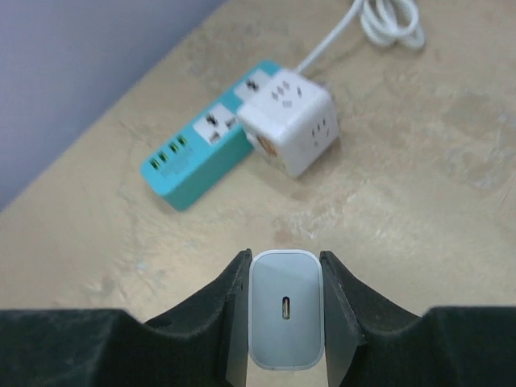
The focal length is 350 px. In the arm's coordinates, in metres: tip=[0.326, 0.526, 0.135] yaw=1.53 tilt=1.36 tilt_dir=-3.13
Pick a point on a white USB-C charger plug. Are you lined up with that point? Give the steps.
White USB-C charger plug: at (286, 322)
Going straight down, the gripper lands at: (287, 260)
Error right in the picture ≈ 0.003 m
Error up in the picture ≈ -0.028 m
Picture right, in the arm's axes = (cos(yaw), sin(yaw)) = (cos(1.53), sin(1.53)) = (0.041, 0.999)
Picture up, in the arm's axes = (-sin(yaw), cos(yaw)) = (-0.999, 0.041)
Move = error right × picture right + error up × picture up = 0.003 × (0.041, 0.999) + (-0.028) × (-0.999, 0.041) = (0.028, 0.002) m
New position = tip + move = (0.326, 0.526) + (0.028, 0.002) = (0.354, 0.528) m
Distance to move = √(0.028² + 0.002²) = 0.028 m
Lined up (within 0.02 m)? 0.028 ≥ 0.02, so no
